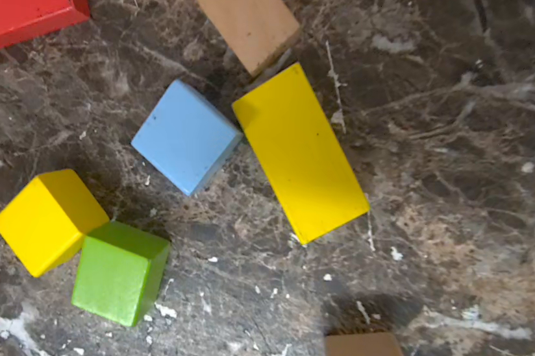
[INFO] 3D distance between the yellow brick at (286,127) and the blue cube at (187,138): 3.9 cm.
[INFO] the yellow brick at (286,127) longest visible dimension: 6.0 cm.
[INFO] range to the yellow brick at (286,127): 16.9 cm.
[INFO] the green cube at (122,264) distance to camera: 17.7 cm.
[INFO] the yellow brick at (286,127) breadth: 3.0 cm.
